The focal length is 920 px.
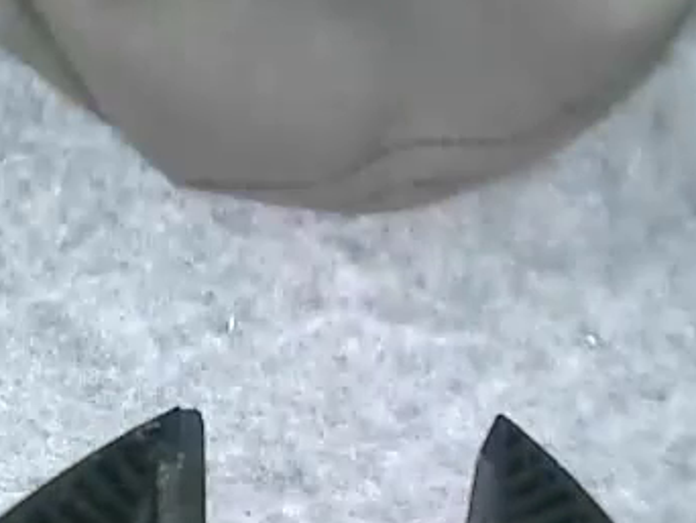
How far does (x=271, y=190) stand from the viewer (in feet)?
0.52

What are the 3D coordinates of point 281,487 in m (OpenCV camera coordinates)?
(-0.015, 0.051, 0.203)

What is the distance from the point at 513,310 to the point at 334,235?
37 millimetres

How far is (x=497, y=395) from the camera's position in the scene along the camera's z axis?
0.18 metres

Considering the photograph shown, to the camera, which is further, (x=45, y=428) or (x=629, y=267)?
(x=45, y=428)

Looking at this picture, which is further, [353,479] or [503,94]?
[353,479]

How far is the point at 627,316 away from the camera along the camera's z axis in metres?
0.17

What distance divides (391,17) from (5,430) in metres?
0.12

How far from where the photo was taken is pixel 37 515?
10.4 centimetres

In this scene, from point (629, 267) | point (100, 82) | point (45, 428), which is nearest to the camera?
point (100, 82)

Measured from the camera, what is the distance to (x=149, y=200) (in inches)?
6.25

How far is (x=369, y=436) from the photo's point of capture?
0.19 m

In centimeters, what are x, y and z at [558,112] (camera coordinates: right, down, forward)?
(3.3, -2.3, 14.8)

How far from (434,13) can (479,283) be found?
2.04 inches

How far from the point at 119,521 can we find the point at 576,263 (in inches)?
3.73

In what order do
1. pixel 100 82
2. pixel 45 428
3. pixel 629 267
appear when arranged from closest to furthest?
pixel 100 82
pixel 629 267
pixel 45 428

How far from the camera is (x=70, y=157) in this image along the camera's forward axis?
0.15m

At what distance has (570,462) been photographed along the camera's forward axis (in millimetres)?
196

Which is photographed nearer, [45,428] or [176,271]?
[176,271]

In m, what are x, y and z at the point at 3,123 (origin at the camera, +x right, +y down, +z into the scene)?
(-0.058, -0.023, 0.150)

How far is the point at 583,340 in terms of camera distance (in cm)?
17.7

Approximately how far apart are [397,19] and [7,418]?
4.70 inches

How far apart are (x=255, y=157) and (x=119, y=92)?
0.03m
